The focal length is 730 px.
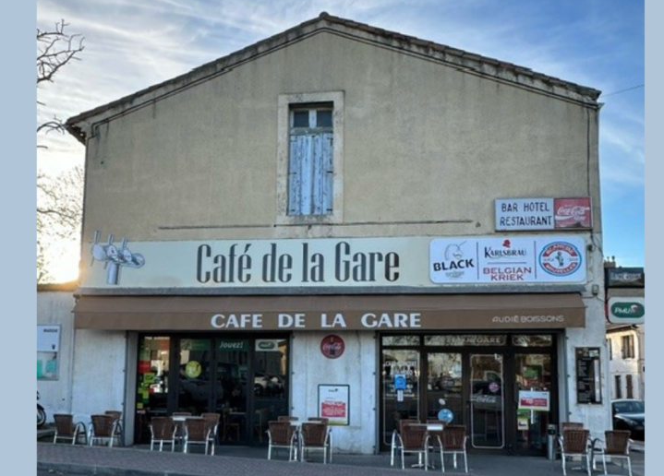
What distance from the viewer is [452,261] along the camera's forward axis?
14889 mm

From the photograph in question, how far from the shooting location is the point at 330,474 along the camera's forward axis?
39.6 feet

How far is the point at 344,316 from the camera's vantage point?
14.6 metres

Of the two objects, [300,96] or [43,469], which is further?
[300,96]

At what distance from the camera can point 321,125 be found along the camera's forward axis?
16159mm

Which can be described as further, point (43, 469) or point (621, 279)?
point (621, 279)

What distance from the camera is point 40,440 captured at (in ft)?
51.8

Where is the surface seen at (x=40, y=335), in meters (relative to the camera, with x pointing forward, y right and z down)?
(16.75, -6.66, 2.22)

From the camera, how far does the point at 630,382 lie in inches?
1824

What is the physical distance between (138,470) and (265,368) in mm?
4359

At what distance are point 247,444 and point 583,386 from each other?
703 centimetres

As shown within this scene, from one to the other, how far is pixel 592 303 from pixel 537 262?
51.6 inches

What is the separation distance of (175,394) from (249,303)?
284cm

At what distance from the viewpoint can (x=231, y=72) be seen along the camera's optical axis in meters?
16.4

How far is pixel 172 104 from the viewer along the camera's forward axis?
16.6 m

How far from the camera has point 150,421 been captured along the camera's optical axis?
51.2ft

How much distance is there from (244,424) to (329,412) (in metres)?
2.03

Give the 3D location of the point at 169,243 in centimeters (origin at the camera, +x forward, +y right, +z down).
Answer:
(1609, -356, 13)

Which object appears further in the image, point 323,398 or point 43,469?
point 323,398

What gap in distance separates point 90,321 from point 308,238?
16.2ft

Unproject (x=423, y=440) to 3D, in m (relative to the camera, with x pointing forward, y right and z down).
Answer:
(12.97, 1.61, 3.57)
